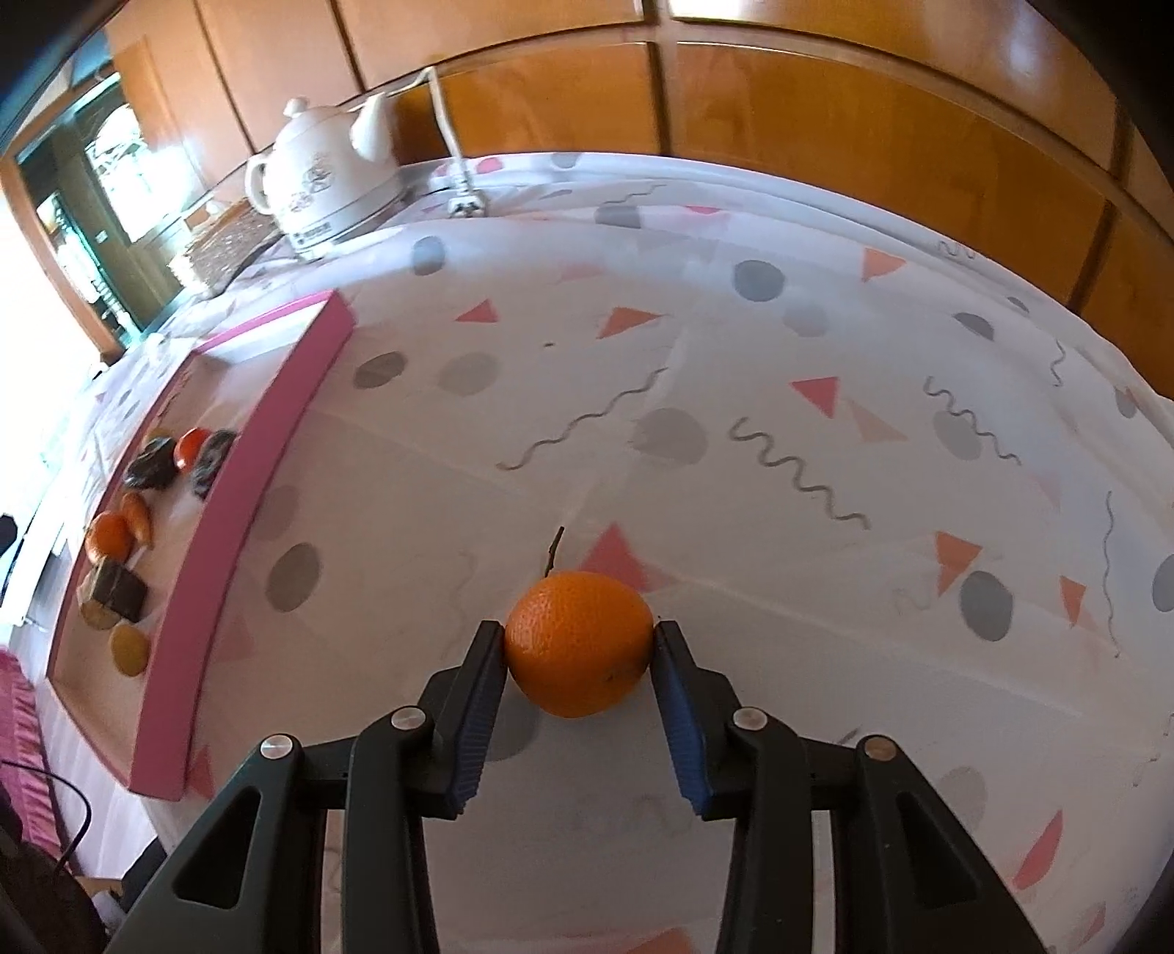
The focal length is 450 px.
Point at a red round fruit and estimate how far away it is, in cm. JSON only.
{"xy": [193, 439], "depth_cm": 19.3}
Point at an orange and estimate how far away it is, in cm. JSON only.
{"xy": [580, 630], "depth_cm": 10.6}
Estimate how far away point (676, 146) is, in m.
0.286
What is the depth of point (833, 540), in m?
0.144
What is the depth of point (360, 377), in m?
0.220
